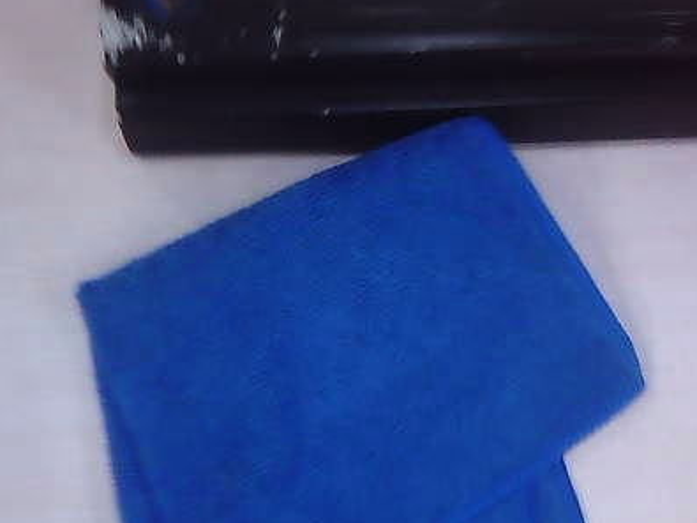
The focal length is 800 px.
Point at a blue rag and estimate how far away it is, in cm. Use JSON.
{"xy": [353, 430], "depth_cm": 28.2}
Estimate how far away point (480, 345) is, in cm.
28.3
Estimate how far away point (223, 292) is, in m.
0.285
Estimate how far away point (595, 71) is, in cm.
27.6
